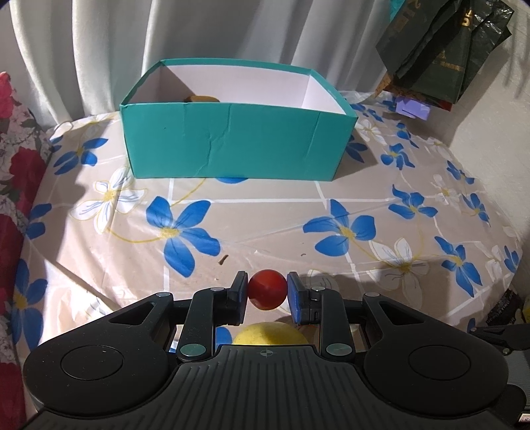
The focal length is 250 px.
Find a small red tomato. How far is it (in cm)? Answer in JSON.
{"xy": [266, 288], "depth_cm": 13.5}
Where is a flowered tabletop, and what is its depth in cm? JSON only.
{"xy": [298, 215], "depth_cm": 30.3}
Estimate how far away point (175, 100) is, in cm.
41.3
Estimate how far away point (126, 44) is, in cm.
31.5
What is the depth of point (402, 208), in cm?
34.8
